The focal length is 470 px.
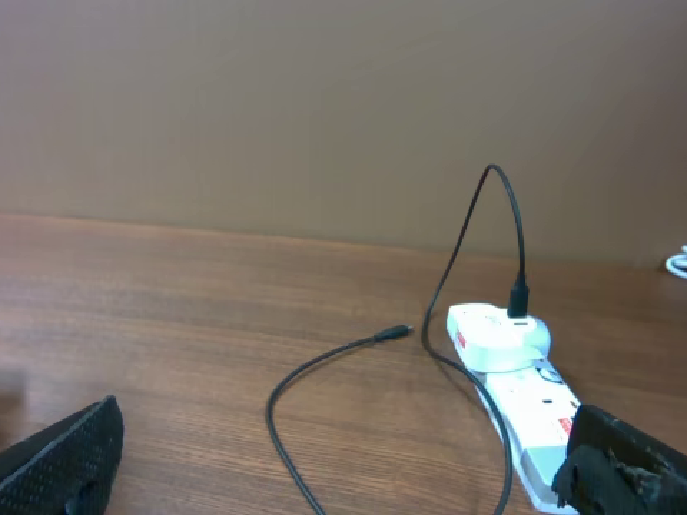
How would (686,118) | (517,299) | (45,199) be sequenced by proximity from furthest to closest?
(45,199), (686,118), (517,299)

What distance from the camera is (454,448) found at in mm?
324

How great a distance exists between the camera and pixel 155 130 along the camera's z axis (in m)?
0.63

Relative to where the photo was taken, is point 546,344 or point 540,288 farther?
point 540,288

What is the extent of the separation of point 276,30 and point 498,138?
0.30 m

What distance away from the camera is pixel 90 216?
2.309ft

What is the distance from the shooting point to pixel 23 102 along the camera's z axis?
25.28 inches

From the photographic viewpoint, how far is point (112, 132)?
0.64 meters

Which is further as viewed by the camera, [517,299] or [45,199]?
[45,199]

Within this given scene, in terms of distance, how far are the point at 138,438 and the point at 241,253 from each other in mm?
310

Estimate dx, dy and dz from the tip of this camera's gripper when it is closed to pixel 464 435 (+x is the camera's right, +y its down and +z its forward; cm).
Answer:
(8.7, 9.5, 24.0)

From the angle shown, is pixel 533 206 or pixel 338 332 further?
pixel 533 206

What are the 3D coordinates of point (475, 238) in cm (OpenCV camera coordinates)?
(17.9, -2.6, 62.6)

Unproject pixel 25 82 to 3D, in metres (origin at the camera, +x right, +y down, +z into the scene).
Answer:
(-0.434, -0.239, 0.629)

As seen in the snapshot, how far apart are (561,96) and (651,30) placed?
0.11 m

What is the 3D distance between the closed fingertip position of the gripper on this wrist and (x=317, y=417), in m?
0.27

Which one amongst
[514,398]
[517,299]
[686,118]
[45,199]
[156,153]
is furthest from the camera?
[45,199]

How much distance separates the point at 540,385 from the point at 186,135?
20.66 inches

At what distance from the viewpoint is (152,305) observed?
1.598 ft

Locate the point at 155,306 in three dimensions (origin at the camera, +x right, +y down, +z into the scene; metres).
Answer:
(-0.196, 0.052, 0.484)

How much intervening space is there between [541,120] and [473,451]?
0.41 meters

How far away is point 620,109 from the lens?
0.53 meters

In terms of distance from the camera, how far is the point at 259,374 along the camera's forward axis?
0.39 m

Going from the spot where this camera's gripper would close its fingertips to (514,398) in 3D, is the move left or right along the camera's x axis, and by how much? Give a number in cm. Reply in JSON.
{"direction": "right", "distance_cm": 12.4}

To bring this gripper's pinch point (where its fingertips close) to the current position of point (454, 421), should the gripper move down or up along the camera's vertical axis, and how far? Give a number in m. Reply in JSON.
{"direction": "down", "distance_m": 0.089}

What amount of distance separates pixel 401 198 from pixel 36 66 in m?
0.52

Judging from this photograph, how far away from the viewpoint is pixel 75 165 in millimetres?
670
